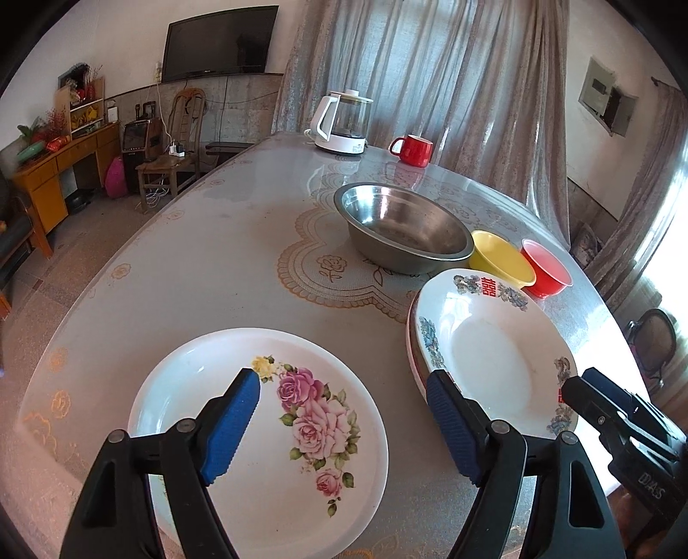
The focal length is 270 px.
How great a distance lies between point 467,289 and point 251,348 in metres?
0.21

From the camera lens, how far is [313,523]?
0.11 m

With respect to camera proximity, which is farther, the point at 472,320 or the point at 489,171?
the point at 489,171

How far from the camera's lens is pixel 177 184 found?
165.8 cm

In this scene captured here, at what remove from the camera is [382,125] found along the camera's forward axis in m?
1.53

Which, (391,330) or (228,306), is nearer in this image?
(228,306)

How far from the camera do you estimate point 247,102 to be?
1.50m

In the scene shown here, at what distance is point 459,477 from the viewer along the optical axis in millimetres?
146

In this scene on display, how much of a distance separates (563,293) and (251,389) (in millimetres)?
562

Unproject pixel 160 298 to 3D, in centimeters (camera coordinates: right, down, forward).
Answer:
(-16.7, -0.2, 20.2)

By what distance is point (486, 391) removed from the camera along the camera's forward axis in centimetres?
19.8

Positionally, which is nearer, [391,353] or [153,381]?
[153,381]

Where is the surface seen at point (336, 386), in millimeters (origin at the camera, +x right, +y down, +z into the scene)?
(-3, 55, 163)

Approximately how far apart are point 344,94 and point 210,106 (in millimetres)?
1795

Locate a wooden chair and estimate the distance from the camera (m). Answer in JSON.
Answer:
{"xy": [166, 163], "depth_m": 1.432}

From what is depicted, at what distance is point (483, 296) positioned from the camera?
25.0cm

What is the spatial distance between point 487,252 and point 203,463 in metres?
0.41

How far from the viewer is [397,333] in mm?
233
